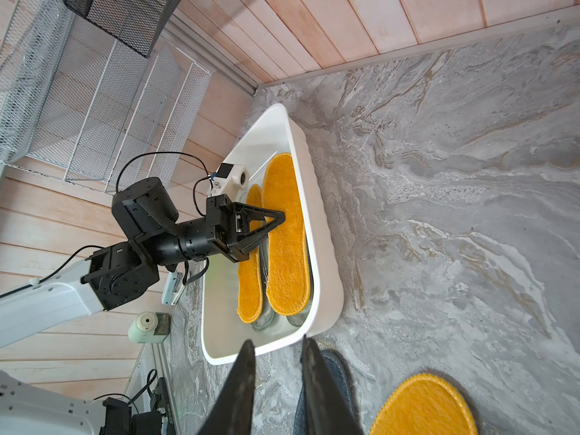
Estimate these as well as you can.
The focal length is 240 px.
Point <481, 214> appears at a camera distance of 225mm.
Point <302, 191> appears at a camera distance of 297mm.
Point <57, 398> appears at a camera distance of 364mm.
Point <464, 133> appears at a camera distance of 253mm.
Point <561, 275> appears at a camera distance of 182mm.
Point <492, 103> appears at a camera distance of 242mm.
